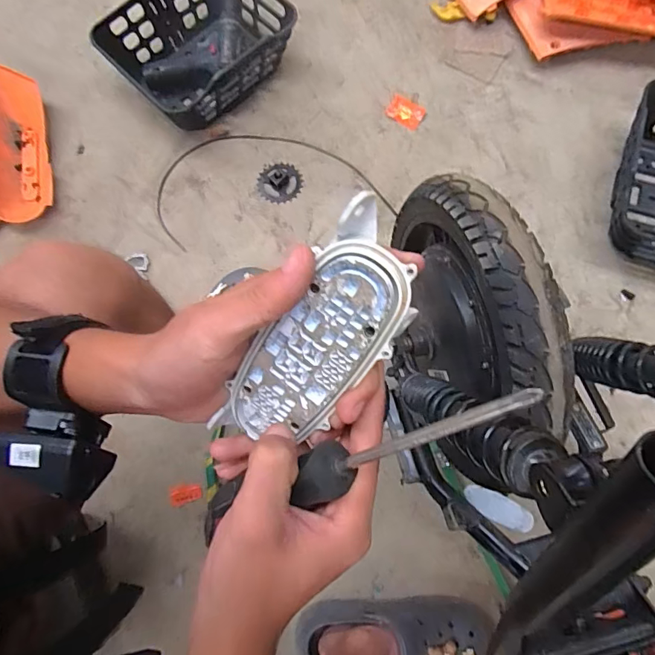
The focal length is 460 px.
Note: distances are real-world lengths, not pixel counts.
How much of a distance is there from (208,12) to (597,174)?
0.855m

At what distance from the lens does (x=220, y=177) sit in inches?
35.37

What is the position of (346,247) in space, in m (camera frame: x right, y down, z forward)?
(0.008, -0.034, 0.197)

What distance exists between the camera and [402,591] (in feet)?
2.270

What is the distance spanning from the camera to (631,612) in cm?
43.7

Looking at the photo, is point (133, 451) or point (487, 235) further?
point (133, 451)

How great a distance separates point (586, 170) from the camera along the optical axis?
0.885 meters

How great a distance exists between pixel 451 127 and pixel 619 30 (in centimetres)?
36.0

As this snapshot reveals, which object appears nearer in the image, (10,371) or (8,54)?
(10,371)

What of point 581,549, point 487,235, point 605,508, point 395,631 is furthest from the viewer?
point 395,631

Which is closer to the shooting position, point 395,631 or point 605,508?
point 605,508

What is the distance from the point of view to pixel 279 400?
23.1 cm

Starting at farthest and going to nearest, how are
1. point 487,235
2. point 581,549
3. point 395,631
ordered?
point 395,631, point 487,235, point 581,549

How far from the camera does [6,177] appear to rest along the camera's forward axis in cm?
90.2

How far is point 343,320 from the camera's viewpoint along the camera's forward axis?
0.203 meters

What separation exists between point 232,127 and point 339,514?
88.4 centimetres

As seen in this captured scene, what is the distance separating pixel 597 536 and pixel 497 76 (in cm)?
98.2

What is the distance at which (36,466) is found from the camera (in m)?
0.254

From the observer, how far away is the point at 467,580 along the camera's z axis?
2.301 ft

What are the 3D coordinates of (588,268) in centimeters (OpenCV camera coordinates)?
(47.5, -10.7, 83.9)

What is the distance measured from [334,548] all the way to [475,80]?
0.999 m

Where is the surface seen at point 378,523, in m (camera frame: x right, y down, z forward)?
(0.080, 0.308, 0.716)

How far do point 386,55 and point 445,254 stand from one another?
2.058 ft
